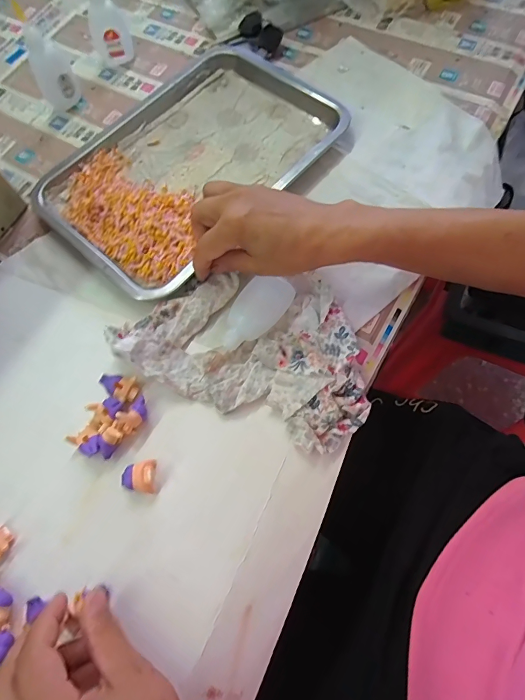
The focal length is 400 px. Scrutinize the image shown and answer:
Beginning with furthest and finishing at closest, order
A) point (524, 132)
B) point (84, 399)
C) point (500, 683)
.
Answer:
point (524, 132)
point (84, 399)
point (500, 683)

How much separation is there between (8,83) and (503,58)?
0.61 meters

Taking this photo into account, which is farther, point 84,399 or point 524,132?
point 524,132

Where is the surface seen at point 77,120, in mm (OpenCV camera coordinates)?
(-222, -276, 483)

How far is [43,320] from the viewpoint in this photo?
1.274 ft

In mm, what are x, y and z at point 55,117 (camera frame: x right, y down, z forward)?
(-252, -283, 487)

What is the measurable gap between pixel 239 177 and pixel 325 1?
29.3cm

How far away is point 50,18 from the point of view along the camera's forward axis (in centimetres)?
55.9

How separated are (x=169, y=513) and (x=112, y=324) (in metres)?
0.18

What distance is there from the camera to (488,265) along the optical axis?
325mm

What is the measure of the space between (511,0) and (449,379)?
0.75 meters

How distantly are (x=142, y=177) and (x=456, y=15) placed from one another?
441mm

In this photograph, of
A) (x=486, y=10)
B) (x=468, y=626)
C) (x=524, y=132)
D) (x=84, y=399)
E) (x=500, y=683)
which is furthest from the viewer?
(x=524, y=132)

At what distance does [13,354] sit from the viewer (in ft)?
1.25

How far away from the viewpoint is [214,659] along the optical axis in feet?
0.92

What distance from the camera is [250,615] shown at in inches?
11.33

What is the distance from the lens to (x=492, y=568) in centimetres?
29.8

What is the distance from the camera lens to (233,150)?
0.45m

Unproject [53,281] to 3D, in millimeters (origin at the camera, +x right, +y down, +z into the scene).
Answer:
(-208, -68, 400)

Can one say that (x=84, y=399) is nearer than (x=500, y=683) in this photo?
No

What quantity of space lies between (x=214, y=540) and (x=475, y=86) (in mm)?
547

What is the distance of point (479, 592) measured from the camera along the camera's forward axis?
0.29 metres

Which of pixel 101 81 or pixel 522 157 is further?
pixel 522 157
